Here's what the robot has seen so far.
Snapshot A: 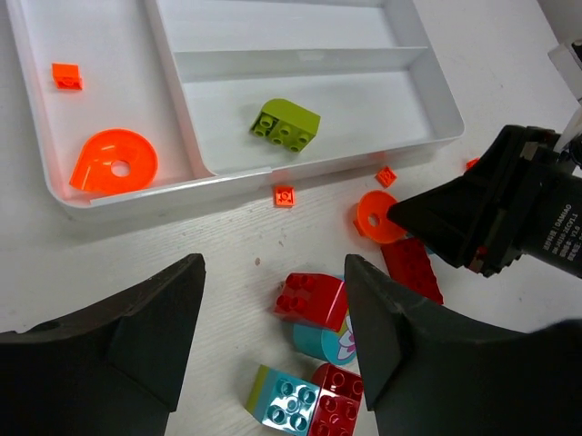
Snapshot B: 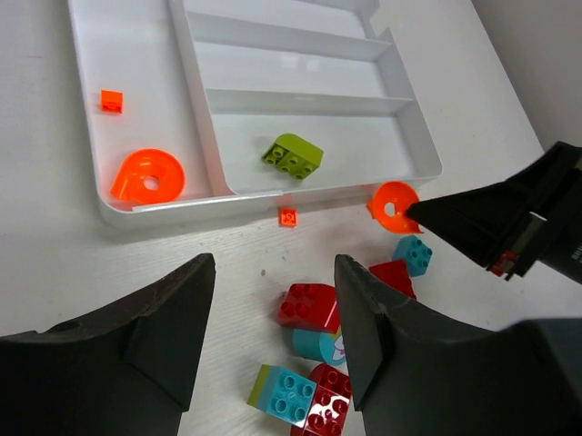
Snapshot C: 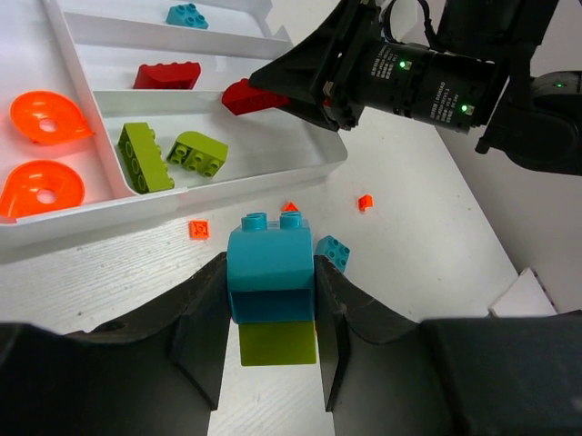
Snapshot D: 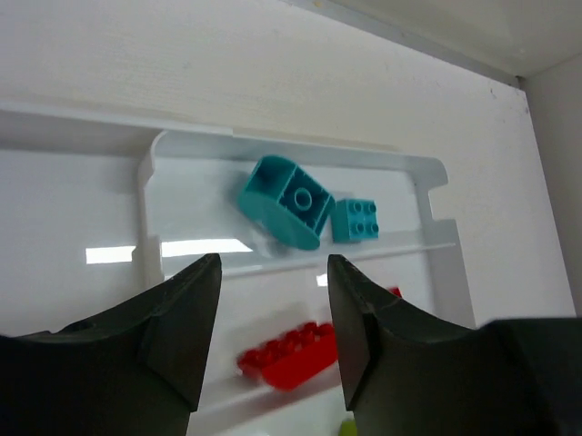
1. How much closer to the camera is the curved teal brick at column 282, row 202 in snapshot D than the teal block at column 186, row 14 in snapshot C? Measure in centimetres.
17.2 cm
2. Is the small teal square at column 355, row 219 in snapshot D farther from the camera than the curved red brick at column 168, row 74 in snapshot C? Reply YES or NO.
NO
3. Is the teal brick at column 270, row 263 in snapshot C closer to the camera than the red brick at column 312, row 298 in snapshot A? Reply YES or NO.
YES
